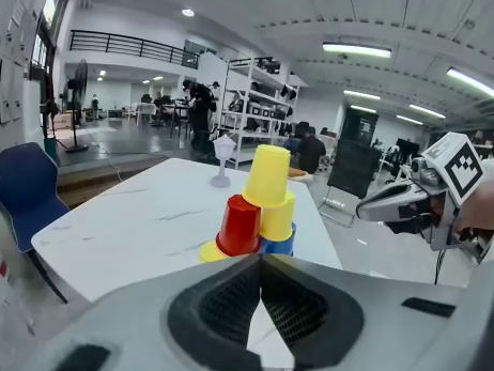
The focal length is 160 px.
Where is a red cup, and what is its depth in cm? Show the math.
Pixel: (237, 237)
Edge pixels: (223, 225), (259, 226)
Size in pixels = sqrt((259 - 223)^2 + (226 - 225)^2) = 36 px
Actual size ≈ 5.2 cm
Depth = focal length * actual size / size in pixels = 160 * 5.2 / 36 = 23.1 cm
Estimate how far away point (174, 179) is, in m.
0.59
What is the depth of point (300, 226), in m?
0.46
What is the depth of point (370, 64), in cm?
296.1
